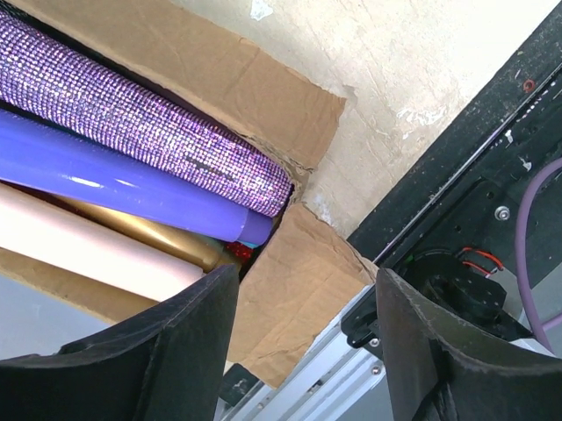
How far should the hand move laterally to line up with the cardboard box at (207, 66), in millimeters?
57 to the left
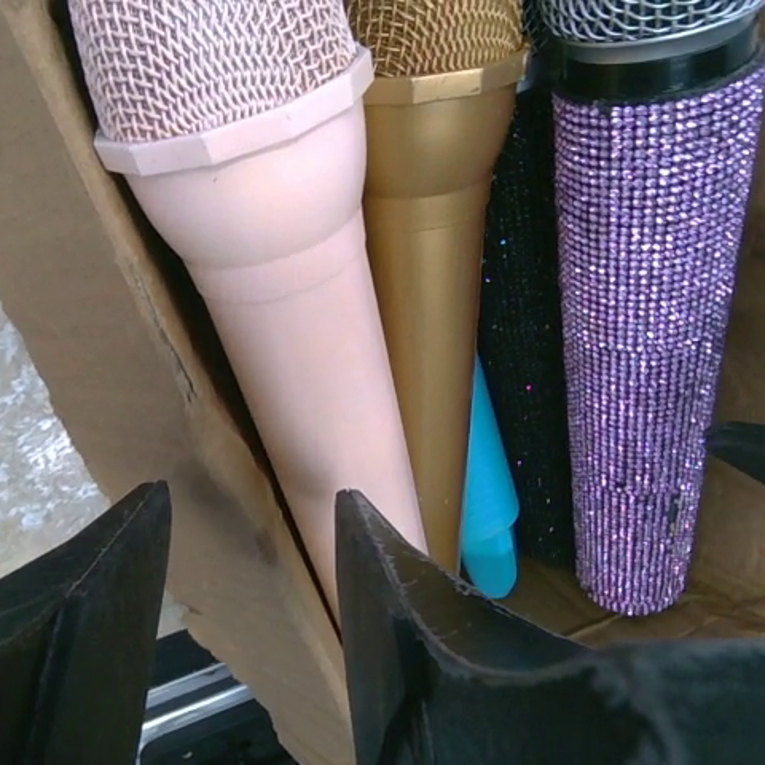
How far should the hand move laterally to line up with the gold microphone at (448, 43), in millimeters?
38 to the right
